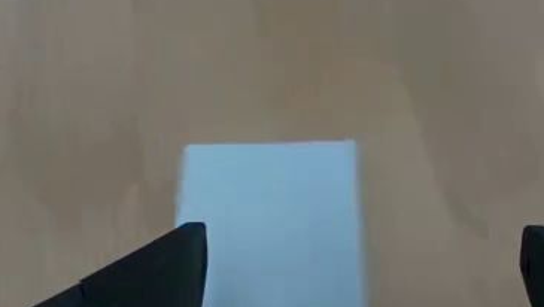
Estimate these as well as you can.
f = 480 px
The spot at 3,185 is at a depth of 16 centimeters.
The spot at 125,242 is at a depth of 15 centimeters.
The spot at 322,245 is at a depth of 14 centimeters.
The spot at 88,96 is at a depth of 17 centimeters.
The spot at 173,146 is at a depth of 16 centimeters.
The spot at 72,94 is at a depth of 17 centimeters.
